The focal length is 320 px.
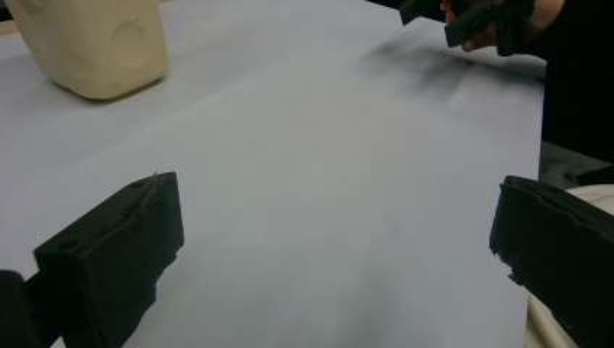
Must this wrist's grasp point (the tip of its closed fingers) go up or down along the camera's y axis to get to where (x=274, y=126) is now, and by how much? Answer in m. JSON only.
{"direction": "up", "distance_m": 0.047}

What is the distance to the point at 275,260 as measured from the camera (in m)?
0.171

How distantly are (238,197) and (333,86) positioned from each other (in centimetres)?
17.6

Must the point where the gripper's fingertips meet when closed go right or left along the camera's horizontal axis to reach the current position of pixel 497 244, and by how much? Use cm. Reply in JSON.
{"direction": "right", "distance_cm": 4.1}

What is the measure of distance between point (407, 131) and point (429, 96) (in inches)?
3.12

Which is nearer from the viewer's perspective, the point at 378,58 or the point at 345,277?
the point at 345,277

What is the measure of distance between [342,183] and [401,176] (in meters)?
0.048

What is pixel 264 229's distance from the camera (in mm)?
184

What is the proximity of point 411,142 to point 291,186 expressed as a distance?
118 millimetres

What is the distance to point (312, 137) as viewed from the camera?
0.255 m

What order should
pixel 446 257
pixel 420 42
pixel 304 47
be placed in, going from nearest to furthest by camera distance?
pixel 446 257, pixel 304 47, pixel 420 42

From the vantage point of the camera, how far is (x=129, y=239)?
0.229 ft

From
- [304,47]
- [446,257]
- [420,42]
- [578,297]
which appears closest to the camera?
[578,297]

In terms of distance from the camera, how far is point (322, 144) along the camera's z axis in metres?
0.250

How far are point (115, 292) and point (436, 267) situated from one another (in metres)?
0.165

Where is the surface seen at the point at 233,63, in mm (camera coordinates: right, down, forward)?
(-78, -119, 334)

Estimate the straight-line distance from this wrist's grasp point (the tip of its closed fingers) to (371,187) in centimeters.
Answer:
11.3

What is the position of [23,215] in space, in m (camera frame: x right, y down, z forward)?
(-0.156, 0.022, 0.172)

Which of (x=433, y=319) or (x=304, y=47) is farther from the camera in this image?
(x=304, y=47)

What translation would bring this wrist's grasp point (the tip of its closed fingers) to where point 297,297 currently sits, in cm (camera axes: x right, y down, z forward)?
(-1.4, 5.4, 4.4)

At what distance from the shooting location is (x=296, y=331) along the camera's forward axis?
14.6 cm

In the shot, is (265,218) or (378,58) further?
(378,58)

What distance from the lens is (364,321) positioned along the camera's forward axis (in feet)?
0.502

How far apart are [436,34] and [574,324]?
0.513 meters

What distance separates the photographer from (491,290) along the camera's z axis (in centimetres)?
17.4

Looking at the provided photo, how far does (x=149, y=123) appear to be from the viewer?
24.2 cm

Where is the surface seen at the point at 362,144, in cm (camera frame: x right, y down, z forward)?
(4.5, -2.5, 25.7)
